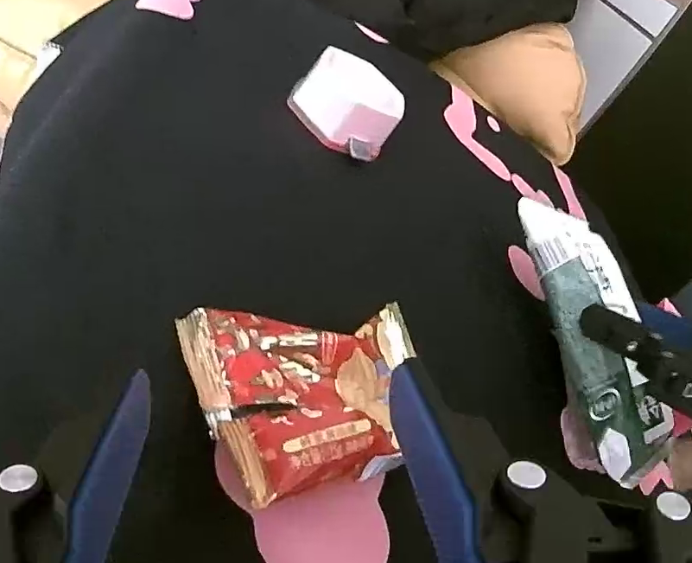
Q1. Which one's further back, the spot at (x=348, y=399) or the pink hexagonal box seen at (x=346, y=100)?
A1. It's the pink hexagonal box seen at (x=346, y=100).

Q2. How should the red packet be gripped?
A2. Grip it gently so the packet doesn't burst and its contents aren't crushed.

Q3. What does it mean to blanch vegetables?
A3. Boil briefly, then cool in ice water

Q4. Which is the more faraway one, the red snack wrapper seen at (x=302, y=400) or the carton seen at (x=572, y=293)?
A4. The carton, by depth.

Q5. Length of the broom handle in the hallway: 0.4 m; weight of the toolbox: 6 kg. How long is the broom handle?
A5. 0.4 m

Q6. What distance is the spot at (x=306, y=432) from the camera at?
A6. It's about 15.1 cm away.

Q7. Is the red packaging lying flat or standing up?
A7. Lying flat

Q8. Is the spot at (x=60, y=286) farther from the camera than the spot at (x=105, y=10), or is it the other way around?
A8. The spot at (x=105, y=10) is more distant.

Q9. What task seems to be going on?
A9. A gripper seems to be reaching to pick up a packet from a dark surface.

